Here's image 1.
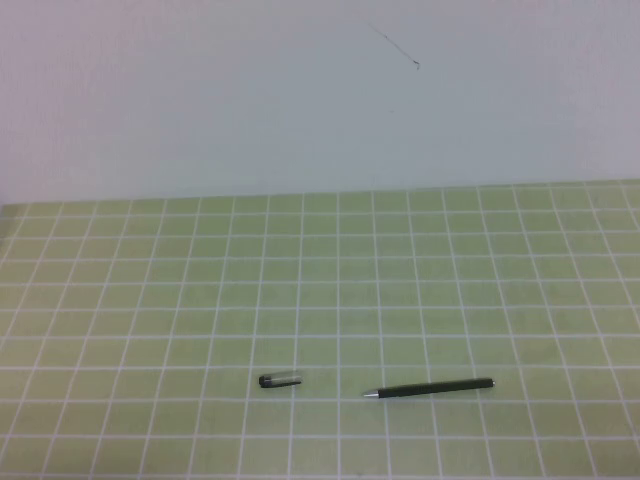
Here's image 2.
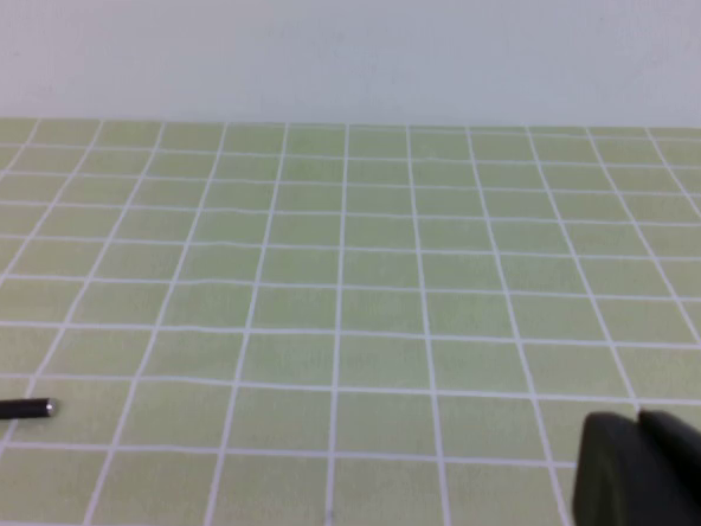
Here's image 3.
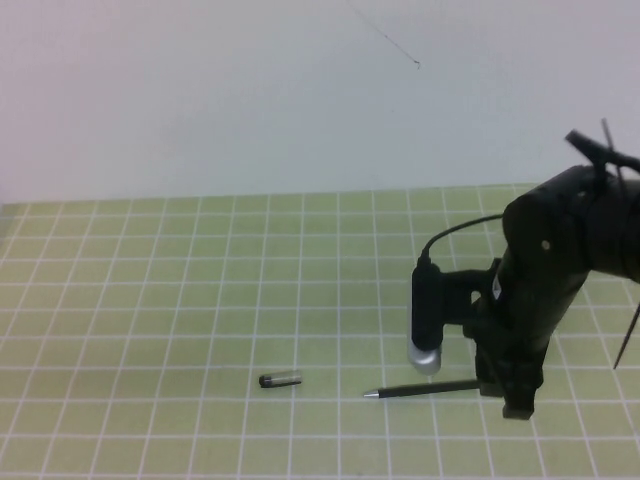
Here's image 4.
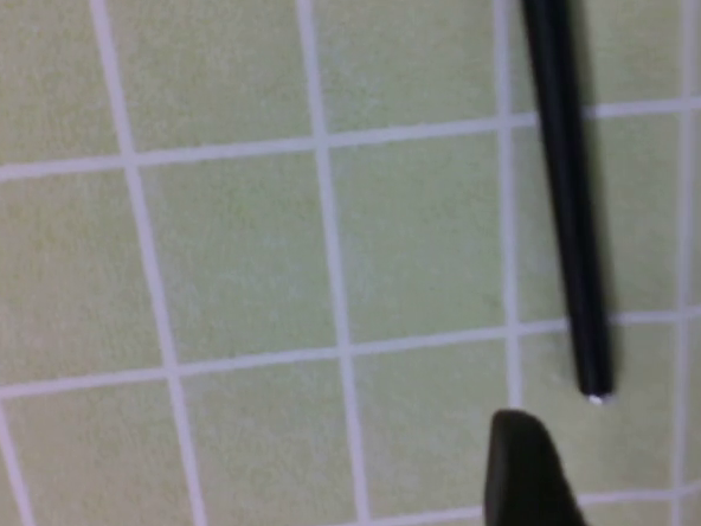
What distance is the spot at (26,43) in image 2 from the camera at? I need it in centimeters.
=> ~57.0 centimeters
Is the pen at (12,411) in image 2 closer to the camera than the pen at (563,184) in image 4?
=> nope
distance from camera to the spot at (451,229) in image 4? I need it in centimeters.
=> ~16.1 centimeters
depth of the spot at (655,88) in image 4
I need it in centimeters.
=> ~15.6 centimeters
